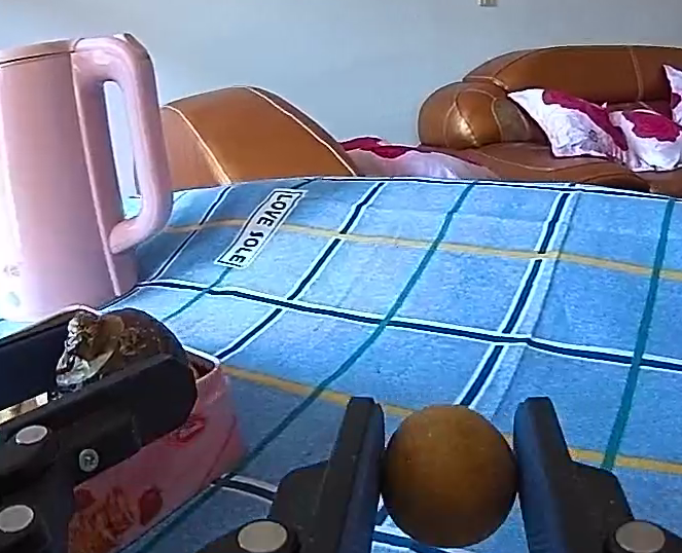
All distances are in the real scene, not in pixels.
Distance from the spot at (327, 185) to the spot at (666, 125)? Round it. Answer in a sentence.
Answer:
I'd say 2.3 meters.
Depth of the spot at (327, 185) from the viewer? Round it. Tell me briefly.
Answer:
Roughly 0.5 meters.
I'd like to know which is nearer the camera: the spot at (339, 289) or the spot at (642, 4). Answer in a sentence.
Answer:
It looks like the spot at (339, 289) is nearer.
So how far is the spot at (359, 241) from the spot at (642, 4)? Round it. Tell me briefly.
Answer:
Just about 3.3 meters.
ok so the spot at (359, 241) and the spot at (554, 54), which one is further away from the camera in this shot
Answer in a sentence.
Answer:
That's the spot at (554, 54).
